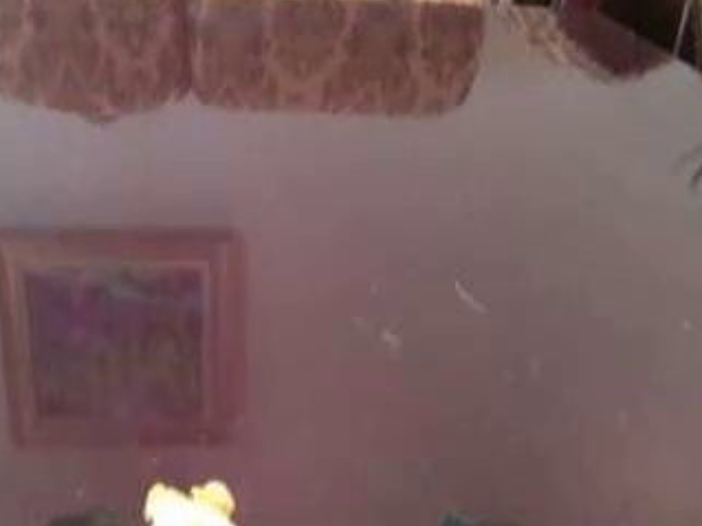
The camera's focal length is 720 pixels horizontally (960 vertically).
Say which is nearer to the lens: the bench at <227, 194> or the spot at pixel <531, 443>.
the spot at pixel <531, 443>
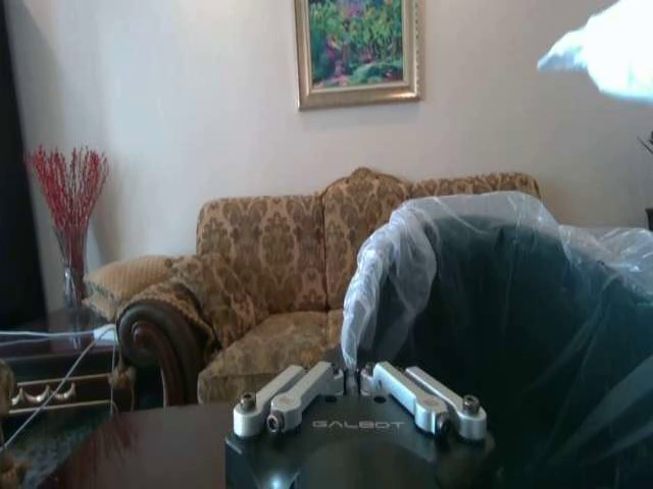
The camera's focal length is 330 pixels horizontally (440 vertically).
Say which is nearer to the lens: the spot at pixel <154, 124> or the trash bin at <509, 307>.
the trash bin at <509, 307>
